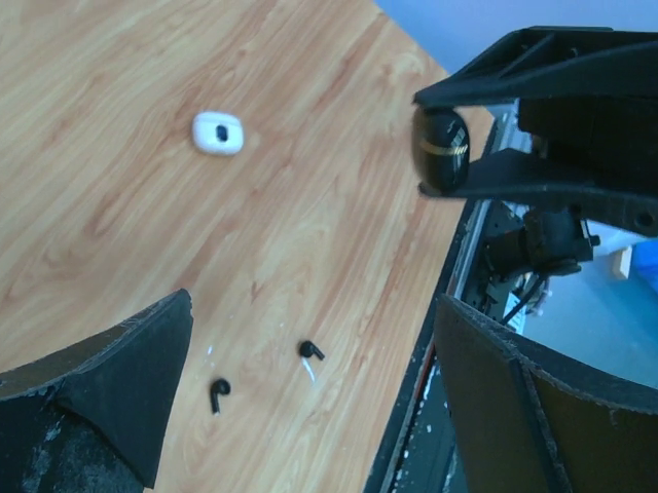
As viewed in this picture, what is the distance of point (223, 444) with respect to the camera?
39.7cm

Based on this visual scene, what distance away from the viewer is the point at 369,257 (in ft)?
1.784

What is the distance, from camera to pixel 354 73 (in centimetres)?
62.6

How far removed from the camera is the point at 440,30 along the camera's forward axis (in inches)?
28.74

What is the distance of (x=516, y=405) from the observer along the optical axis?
89 millimetres

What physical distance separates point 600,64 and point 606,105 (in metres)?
0.037

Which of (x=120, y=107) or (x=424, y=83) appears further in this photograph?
(x=424, y=83)

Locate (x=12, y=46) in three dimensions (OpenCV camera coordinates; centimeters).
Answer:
(-29.5, -18.7, 40.3)

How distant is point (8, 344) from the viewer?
1.106 ft

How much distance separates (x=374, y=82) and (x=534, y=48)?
426mm

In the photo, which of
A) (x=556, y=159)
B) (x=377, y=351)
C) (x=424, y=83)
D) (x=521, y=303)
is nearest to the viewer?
(x=556, y=159)

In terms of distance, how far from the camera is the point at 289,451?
425mm

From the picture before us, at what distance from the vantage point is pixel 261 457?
41.1 centimetres

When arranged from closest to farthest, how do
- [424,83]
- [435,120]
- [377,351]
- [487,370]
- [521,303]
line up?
1. [487,370]
2. [435,120]
3. [377,351]
4. [521,303]
5. [424,83]

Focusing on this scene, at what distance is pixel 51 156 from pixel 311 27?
0.383 m

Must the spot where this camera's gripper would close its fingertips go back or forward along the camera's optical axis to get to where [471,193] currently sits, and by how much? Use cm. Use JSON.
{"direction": "forward", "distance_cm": 10.5}

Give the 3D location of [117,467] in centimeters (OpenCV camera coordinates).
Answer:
(-4.5, 4.8, 9.3)

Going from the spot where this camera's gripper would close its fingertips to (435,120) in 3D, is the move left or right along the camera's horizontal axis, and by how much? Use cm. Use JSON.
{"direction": "right", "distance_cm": 6.0}

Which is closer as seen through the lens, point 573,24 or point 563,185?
point 563,185

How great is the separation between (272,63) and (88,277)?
342mm

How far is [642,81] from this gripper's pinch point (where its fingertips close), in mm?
178

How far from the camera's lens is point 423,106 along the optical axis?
0.778 ft

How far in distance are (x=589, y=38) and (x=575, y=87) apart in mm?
30

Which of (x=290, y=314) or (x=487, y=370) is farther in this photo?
(x=290, y=314)

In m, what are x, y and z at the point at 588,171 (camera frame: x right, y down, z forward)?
(0.145, -0.042, 0.252)

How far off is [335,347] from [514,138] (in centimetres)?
52.9

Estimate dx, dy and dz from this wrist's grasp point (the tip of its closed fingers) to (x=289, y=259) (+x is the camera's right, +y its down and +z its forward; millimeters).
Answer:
(-38, -5, 338)
